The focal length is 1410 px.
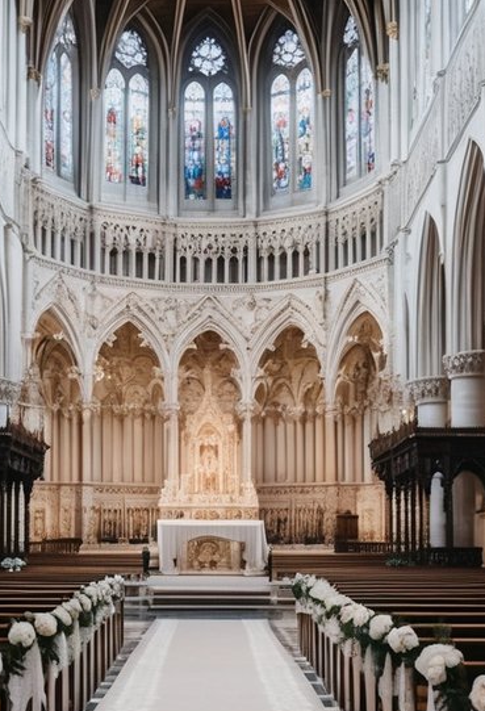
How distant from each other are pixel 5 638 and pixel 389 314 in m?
29.6

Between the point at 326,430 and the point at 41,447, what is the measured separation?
13053 mm

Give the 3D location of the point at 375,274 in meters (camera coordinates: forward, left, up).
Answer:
(39.70, -3.72, 2.30)

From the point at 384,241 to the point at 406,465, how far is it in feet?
39.4

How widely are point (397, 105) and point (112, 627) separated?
21.7 m

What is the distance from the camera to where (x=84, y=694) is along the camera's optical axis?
14215 millimetres

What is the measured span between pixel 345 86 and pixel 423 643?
35.4m

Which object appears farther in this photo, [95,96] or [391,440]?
[95,96]

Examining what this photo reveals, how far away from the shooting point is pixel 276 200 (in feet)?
146

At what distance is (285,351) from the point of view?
4400 centimetres

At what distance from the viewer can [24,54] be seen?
120 feet

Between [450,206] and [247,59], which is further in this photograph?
[247,59]

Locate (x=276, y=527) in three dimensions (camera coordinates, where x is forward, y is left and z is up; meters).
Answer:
(42.98, -1.03, -5.20)

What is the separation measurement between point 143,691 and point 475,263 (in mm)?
15241

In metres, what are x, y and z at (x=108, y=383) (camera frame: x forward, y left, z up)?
(43.40, 4.13, -0.84)

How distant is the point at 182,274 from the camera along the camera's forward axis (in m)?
43.3

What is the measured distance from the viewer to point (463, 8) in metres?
28.0

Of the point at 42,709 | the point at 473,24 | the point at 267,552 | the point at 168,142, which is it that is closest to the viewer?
the point at 42,709

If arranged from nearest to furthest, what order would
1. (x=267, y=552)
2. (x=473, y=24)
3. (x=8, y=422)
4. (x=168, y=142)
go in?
(x=473, y=24)
(x=8, y=422)
(x=267, y=552)
(x=168, y=142)

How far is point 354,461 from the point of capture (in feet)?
141

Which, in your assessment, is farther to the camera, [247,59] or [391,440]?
[247,59]

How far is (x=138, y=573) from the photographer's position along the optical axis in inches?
1351

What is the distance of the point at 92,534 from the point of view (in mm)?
42035
